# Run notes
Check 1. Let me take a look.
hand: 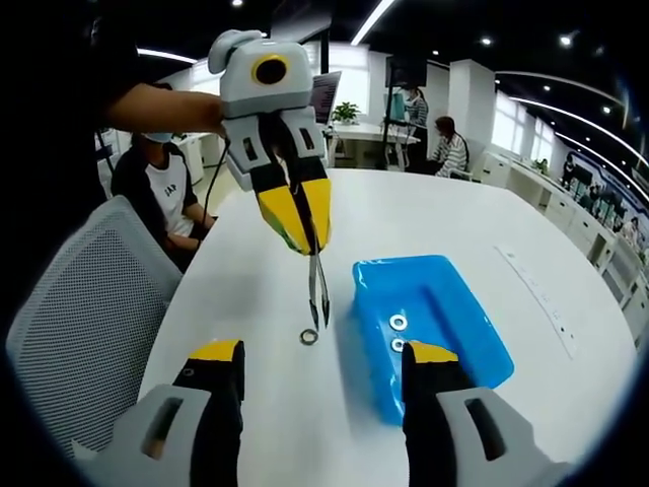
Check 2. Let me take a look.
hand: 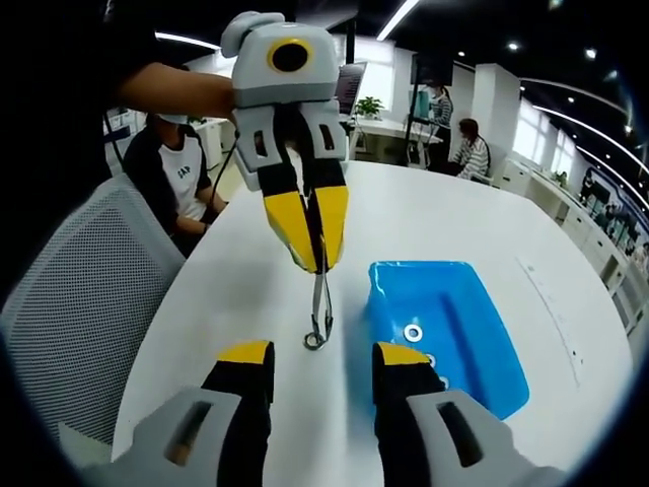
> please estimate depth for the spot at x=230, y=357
Estimated at 8.2 centimeters.
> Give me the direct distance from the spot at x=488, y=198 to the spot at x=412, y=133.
Looks like 151.0 centimeters.
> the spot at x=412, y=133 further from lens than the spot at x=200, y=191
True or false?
True.
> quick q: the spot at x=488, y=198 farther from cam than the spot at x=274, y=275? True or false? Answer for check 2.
True.
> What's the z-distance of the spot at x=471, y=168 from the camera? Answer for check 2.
Depth: 155.9 centimeters.
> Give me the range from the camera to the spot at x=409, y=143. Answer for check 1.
That's 189.6 centimeters.
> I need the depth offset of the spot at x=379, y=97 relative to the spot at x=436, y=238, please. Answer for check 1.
297.7 centimeters more distance.
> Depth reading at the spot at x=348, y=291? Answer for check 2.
Estimated at 23.7 centimeters.
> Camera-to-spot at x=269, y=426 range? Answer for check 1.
About 12.8 centimeters from the camera.
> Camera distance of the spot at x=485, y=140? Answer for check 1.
Roughly 314.8 centimeters.
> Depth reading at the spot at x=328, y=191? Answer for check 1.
About 14.4 centimeters from the camera.
